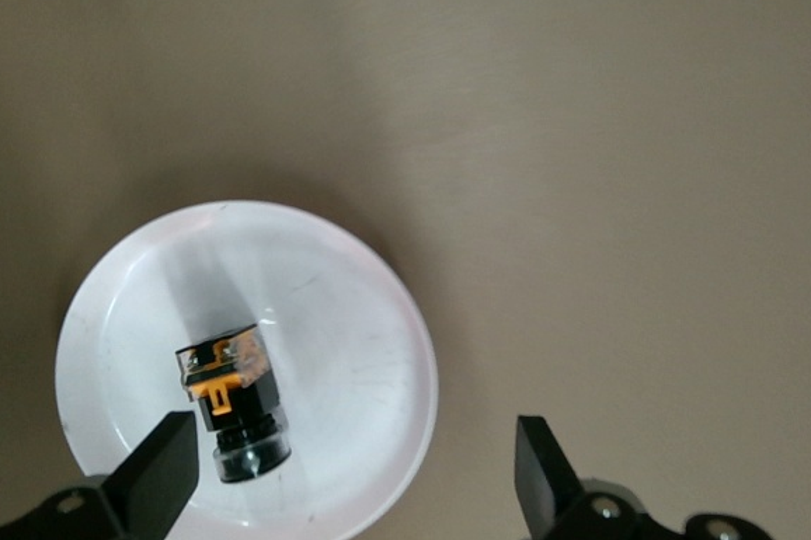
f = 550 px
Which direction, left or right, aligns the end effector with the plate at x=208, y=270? left
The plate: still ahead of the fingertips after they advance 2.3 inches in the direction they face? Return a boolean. true
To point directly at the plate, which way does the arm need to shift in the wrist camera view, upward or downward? up
